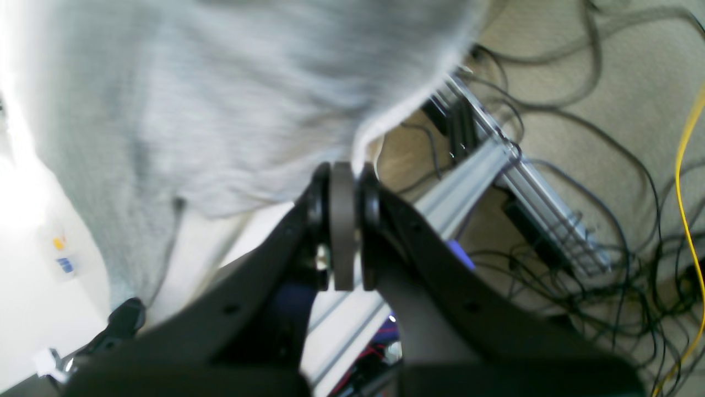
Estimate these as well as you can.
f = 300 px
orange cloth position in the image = no orange cloth in this image
depth at the aluminium frame rail at x=495, y=166 (m) = 0.648
